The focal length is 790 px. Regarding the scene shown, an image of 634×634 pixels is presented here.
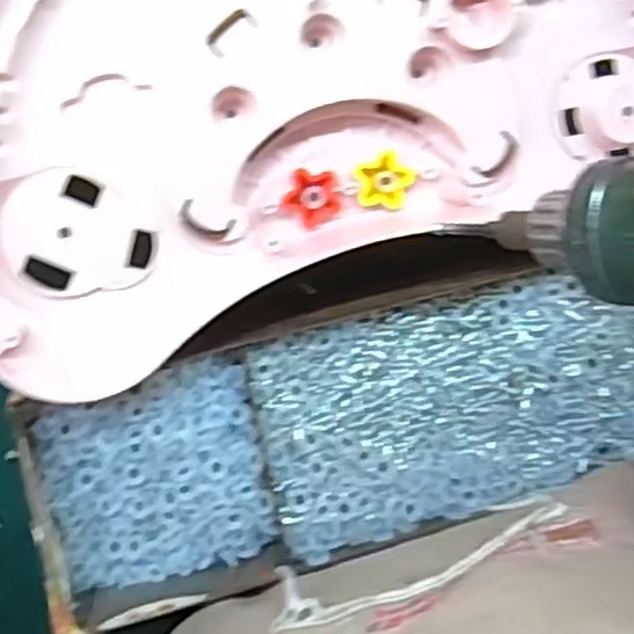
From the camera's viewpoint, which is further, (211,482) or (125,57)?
(211,482)

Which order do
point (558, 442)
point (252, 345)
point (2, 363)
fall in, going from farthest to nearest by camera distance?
point (558, 442)
point (252, 345)
point (2, 363)

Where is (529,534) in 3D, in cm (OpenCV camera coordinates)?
(6.8, 6.8, 28.5)

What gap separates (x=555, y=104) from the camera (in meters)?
0.362

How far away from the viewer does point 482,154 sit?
35.5 centimetres

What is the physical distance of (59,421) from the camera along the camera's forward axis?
0.345 meters

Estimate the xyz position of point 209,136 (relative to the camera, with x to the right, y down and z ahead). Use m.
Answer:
(-0.046, -0.078, 0.329)

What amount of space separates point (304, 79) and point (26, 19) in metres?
0.120

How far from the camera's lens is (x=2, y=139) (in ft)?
1.023

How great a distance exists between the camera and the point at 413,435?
14.69 inches

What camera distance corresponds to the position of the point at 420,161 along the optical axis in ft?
1.198

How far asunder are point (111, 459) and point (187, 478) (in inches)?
1.31

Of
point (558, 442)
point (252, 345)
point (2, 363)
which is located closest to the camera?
point (2, 363)

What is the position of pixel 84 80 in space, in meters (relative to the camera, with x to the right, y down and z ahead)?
(-0.099, -0.100, 0.319)

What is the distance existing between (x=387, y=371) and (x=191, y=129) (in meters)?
0.139

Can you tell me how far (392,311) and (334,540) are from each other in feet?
0.329

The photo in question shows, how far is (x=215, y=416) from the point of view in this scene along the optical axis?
351mm

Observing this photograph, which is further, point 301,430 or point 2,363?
point 301,430

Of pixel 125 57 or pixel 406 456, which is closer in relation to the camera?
pixel 125 57

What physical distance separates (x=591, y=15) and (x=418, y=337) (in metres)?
0.167

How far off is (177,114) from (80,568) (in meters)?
0.206

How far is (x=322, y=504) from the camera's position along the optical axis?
364mm

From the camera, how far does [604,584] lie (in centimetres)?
24.7
